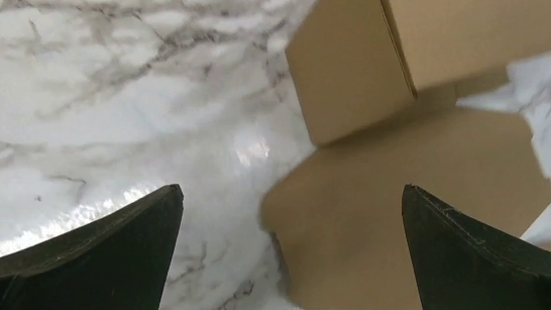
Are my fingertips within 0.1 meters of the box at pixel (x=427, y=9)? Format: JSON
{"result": true}

